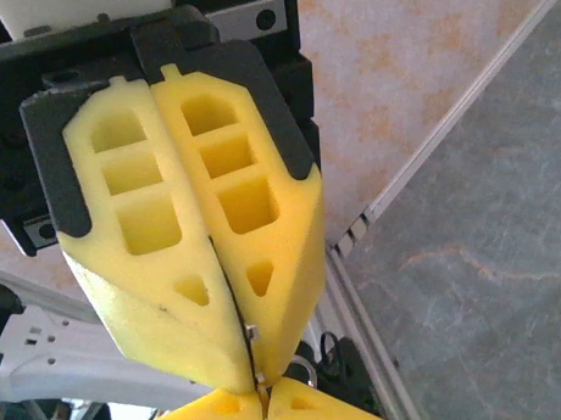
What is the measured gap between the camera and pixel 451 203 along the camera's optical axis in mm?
510

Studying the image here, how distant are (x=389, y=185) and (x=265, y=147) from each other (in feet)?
1.913

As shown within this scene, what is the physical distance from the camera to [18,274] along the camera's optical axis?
0.663 metres

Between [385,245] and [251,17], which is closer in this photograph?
[251,17]

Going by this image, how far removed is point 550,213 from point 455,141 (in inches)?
6.71

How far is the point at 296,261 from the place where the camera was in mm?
85

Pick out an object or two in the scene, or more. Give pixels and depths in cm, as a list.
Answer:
- key (250, 330): 7.7 cm

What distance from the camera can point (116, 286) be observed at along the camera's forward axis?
0.257ft

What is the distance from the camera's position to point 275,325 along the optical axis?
7.9 cm

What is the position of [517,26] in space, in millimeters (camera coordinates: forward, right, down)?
(628, 307, -238)

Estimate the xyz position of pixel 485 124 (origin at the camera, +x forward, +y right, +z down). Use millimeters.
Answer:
(523, 222, -92)

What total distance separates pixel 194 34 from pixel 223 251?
0.181 ft

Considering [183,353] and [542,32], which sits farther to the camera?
[542,32]

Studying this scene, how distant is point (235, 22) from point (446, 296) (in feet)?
1.273

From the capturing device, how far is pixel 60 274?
0.673 meters

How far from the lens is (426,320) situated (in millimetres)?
462

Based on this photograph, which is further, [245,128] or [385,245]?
[385,245]

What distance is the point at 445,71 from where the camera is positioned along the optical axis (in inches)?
25.26
